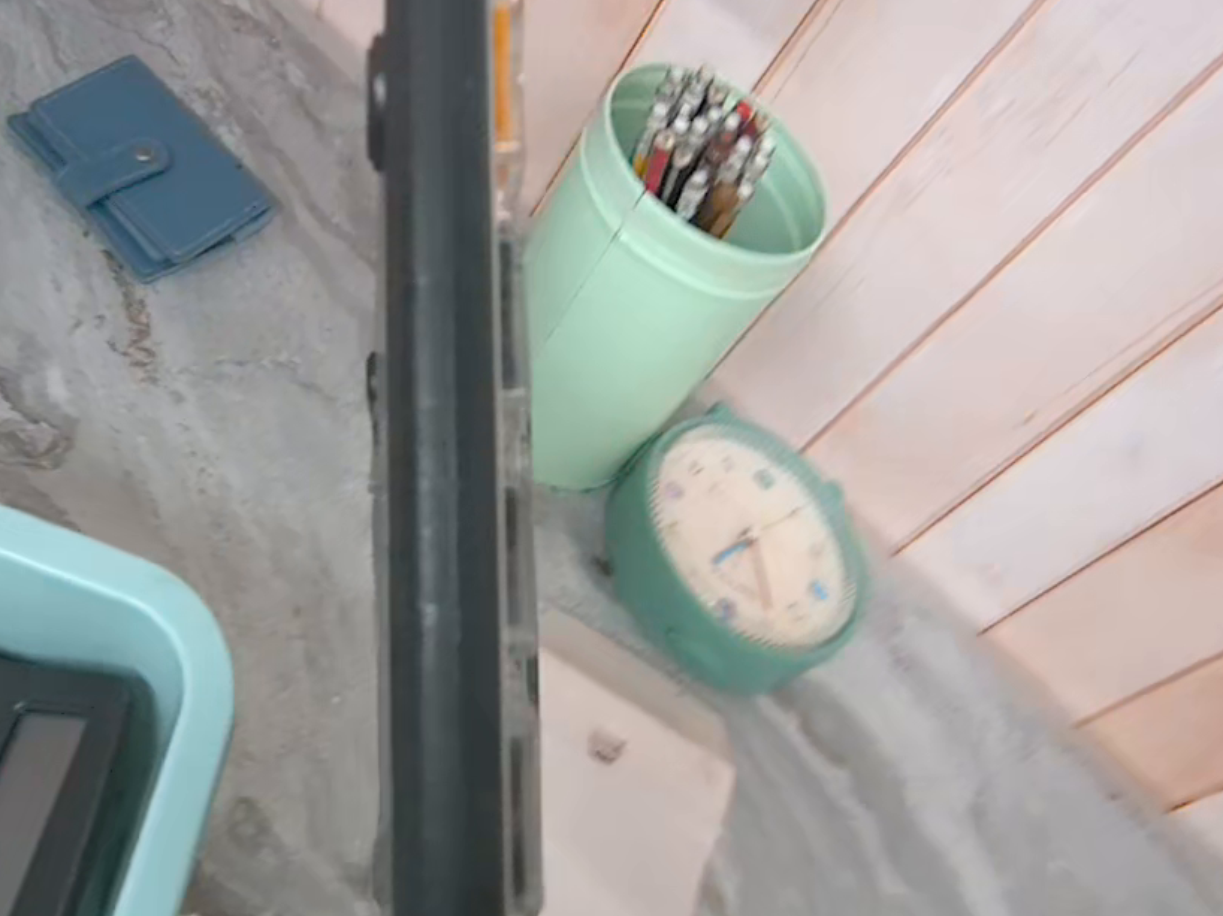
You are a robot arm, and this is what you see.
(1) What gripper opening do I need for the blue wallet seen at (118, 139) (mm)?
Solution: It's about 106 millimetres across.
